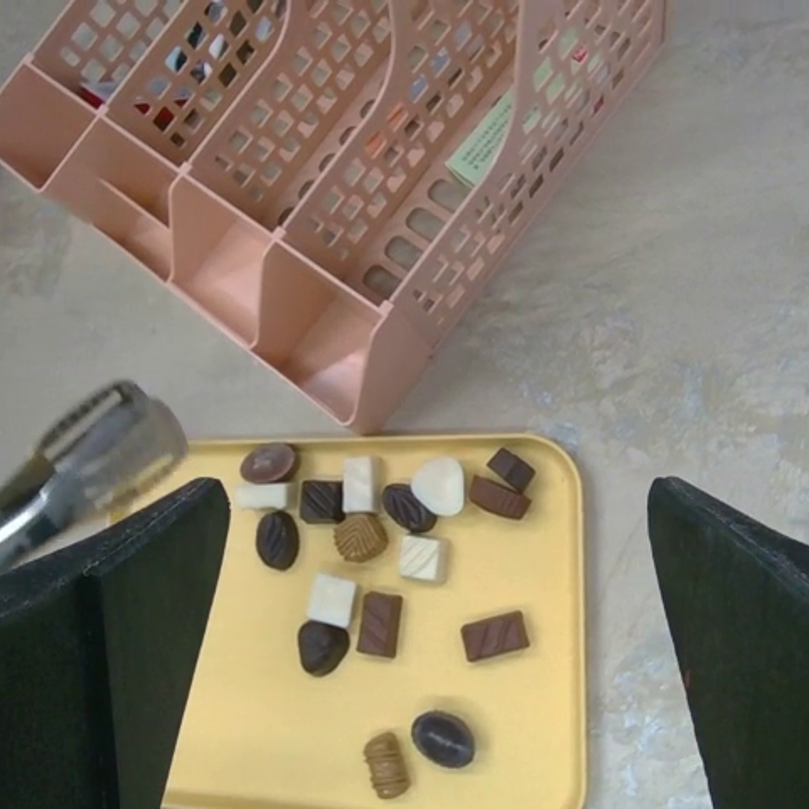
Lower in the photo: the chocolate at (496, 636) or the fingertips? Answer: the chocolate at (496, 636)
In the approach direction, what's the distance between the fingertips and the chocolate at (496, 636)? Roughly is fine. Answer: 8 centimeters
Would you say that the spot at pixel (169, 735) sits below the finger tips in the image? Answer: yes
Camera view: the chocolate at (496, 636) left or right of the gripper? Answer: right
